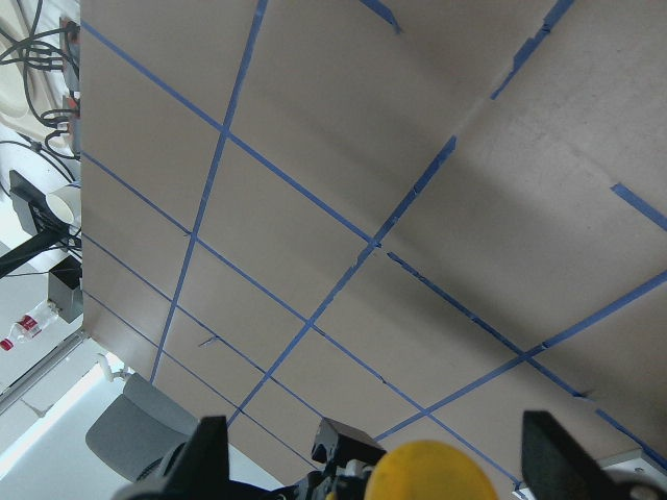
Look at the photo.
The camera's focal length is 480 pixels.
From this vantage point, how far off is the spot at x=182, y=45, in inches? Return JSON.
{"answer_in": 22.4}
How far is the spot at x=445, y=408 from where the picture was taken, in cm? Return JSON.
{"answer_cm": 76.0}
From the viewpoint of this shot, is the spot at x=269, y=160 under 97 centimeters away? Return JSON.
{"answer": true}
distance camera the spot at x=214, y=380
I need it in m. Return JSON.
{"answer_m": 1.114}
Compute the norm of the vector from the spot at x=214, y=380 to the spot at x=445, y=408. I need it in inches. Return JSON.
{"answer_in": 22.7}
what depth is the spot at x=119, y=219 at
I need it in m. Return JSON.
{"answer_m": 0.878}
